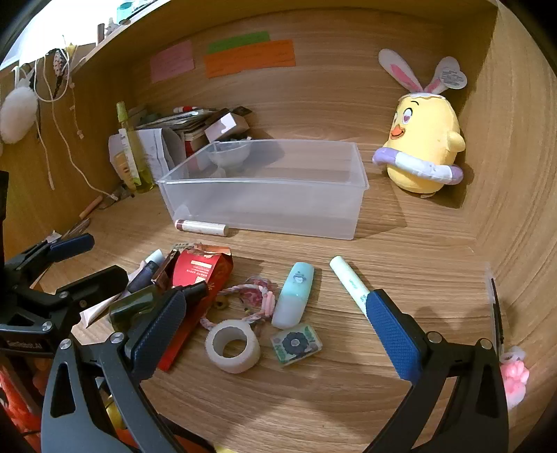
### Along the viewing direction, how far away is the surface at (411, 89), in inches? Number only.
10.7

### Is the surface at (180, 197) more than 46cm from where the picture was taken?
no

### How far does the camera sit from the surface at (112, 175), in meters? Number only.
0.444

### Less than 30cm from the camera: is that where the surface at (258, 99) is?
no

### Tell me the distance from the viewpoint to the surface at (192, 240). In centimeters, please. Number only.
27.3

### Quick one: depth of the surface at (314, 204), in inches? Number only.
8.9

